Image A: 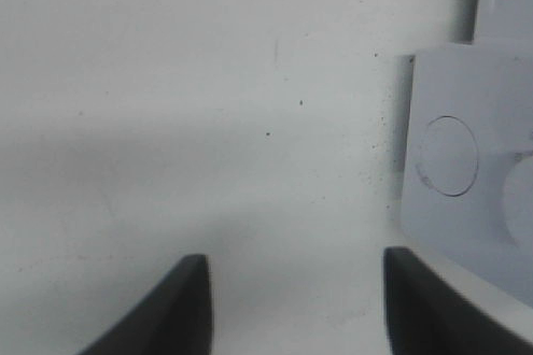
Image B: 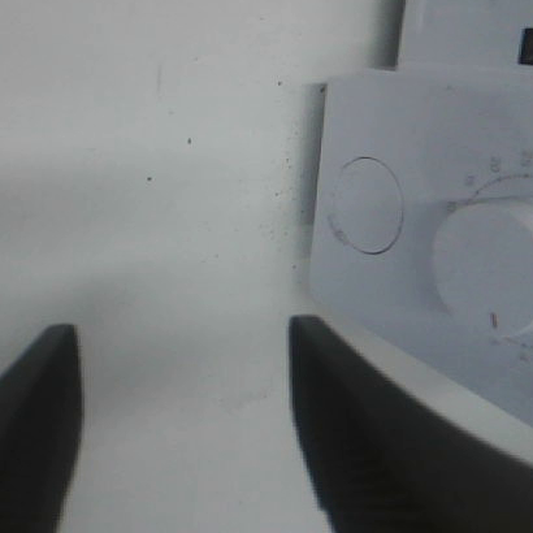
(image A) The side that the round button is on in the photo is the right.
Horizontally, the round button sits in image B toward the right.
